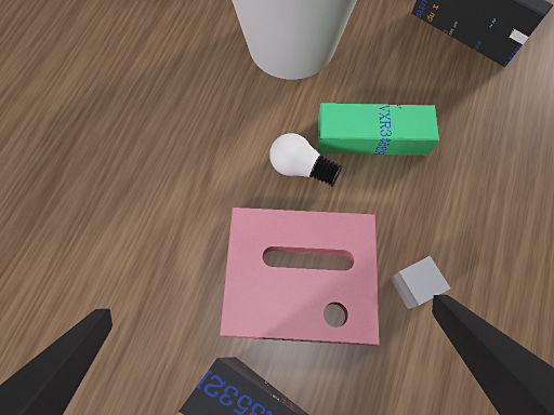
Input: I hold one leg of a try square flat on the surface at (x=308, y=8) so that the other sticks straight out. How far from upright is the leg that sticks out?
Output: approx. 80 degrees
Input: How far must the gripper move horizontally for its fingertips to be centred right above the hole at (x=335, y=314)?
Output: approx. 3 centimeters
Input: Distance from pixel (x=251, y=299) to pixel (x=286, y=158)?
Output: approx. 8 centimeters
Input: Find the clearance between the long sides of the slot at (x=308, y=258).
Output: approx. 1 centimeter
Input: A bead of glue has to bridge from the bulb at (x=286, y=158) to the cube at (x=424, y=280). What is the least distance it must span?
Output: approx. 6 centimeters
